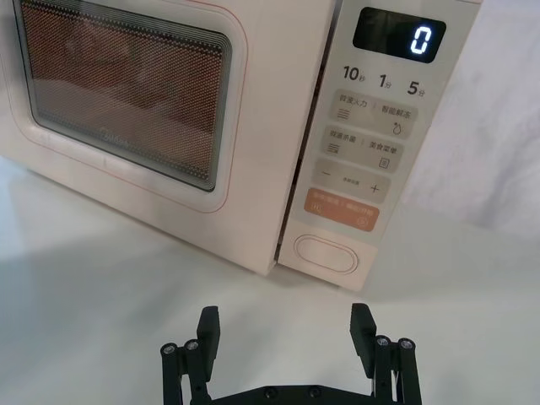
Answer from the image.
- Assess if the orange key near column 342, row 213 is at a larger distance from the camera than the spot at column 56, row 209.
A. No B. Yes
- A
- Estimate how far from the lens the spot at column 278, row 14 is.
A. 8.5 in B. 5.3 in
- A
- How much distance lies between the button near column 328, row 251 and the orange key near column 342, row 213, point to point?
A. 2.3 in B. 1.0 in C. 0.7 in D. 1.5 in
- D
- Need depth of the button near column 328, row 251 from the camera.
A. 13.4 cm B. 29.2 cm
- B
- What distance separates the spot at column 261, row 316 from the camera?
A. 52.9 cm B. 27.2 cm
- B
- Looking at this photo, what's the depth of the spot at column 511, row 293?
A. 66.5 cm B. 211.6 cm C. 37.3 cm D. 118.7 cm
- C
